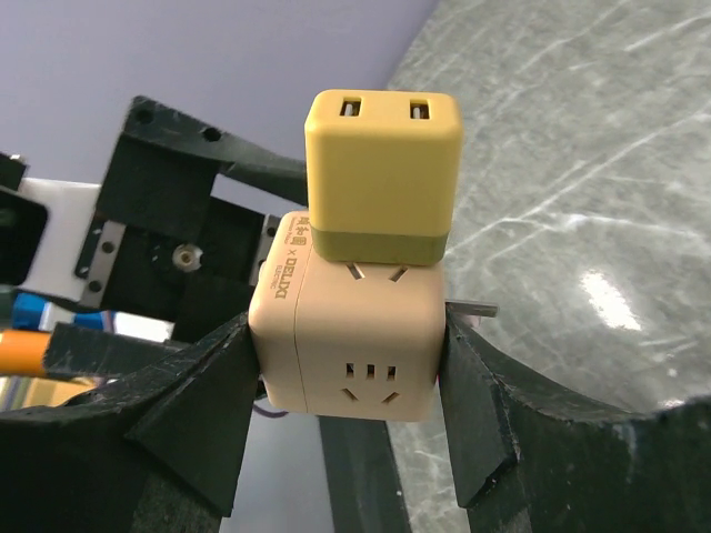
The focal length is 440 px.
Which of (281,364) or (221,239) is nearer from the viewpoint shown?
(281,364)

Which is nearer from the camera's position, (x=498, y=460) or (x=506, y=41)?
(x=498, y=460)

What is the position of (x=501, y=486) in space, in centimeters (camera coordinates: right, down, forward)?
(2.4, 4.0, 7.7)

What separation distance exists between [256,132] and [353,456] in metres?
0.508

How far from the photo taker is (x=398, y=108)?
111mm

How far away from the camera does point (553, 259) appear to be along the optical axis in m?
0.324

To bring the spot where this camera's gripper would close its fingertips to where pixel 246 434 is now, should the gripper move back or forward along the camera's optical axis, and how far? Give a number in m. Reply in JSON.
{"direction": "back", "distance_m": 0.022}

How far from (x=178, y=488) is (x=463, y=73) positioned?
1.605 ft

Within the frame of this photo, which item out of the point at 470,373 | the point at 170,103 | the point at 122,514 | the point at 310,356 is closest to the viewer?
the point at 122,514

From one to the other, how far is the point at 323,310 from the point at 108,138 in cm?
69.0

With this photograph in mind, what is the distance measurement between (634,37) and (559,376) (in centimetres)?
25.0

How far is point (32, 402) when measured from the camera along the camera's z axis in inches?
72.69

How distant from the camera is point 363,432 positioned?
46.5 cm

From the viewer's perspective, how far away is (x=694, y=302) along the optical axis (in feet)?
0.792

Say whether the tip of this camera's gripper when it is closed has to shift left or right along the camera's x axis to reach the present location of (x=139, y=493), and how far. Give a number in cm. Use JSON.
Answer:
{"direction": "left", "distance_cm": 3.1}

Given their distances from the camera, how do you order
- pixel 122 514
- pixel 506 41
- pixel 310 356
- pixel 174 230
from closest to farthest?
pixel 122 514 → pixel 310 356 → pixel 174 230 → pixel 506 41

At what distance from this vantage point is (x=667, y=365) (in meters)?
0.245

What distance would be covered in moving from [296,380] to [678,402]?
22.1cm

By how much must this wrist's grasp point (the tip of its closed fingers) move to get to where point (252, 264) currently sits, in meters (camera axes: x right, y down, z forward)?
(-0.059, -0.018, 0.104)

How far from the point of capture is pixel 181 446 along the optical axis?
0.278 ft

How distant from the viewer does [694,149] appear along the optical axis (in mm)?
261

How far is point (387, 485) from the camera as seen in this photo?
0.414 metres

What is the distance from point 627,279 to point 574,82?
171mm

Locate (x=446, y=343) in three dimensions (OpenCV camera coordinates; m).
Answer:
(0.024, 0.023, 0.127)

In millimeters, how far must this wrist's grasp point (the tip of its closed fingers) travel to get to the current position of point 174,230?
122

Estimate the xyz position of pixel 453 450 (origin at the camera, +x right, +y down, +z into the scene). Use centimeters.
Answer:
(2.5, 5.1, 11.9)

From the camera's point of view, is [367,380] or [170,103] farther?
[170,103]
